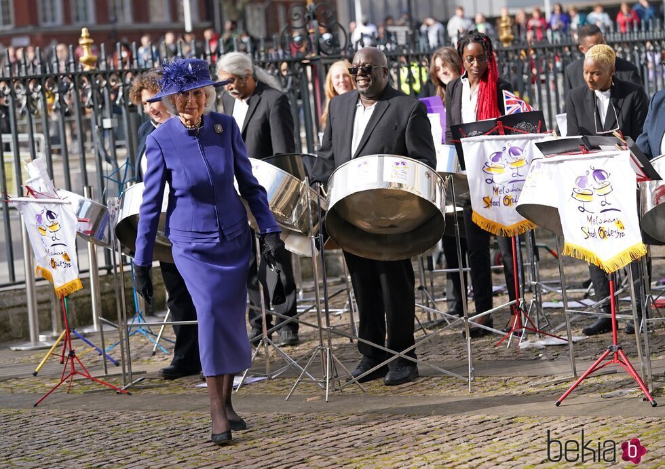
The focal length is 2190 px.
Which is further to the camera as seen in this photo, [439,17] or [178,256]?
[439,17]

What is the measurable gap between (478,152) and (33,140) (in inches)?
199

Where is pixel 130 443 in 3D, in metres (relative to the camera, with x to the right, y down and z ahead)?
(-0.81, 0.84, 8.80)

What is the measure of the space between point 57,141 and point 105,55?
44.9 feet

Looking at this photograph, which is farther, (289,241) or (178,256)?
(289,241)

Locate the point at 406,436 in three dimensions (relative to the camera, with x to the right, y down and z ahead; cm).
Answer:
(28, 77, 837)

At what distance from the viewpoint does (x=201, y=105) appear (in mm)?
8766

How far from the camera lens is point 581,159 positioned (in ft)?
28.7

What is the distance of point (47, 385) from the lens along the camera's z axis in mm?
11594

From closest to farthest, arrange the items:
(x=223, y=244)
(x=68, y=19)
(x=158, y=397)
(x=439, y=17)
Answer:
(x=223, y=244)
(x=158, y=397)
(x=439, y=17)
(x=68, y=19)

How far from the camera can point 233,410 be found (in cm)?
896

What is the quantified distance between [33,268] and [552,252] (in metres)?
4.28

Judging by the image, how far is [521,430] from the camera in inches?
326

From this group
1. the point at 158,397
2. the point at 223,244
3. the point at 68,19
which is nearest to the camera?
the point at 223,244

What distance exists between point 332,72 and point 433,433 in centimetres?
518

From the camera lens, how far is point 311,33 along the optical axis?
54.7 ft

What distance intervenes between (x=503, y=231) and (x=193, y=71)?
8.23ft

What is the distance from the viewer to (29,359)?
13.2m

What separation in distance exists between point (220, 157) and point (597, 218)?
1.53 metres

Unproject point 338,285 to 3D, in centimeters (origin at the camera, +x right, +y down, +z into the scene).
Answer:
(5, 40, 1720)

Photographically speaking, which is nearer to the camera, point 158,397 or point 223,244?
point 223,244

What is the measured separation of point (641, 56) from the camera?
21.4 metres

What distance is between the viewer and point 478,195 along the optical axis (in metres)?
10.5
